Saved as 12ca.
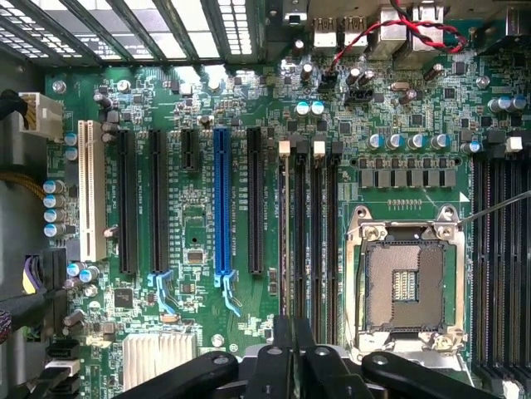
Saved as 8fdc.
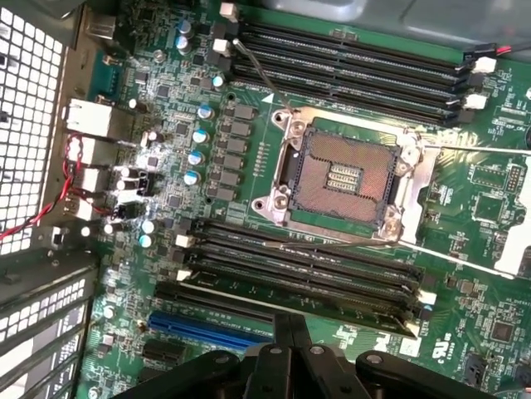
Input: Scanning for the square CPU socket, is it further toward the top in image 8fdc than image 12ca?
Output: yes
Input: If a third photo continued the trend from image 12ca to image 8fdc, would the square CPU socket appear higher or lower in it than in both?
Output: higher
